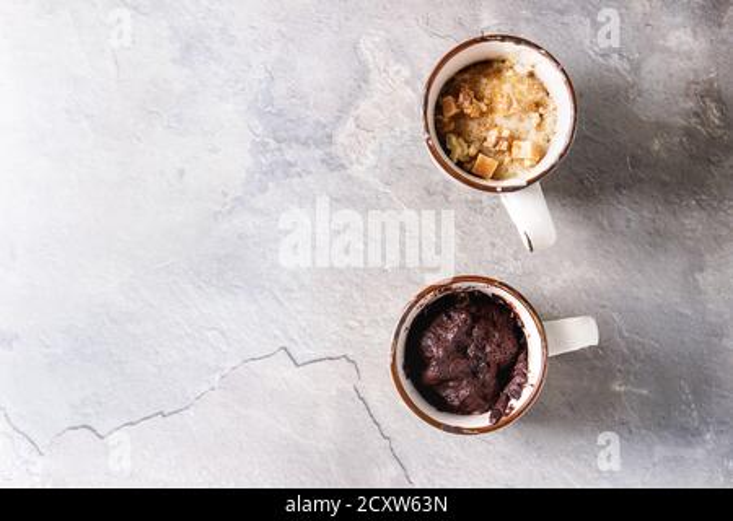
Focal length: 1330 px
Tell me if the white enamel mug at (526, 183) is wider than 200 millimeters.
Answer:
No
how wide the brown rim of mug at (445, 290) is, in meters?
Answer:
0.09 meters
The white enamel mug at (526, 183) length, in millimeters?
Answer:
118 millimeters
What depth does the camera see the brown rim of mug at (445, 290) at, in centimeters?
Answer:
71 centimeters
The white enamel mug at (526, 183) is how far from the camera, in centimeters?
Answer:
70 centimeters
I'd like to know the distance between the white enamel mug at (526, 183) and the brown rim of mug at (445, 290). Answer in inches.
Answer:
3 inches
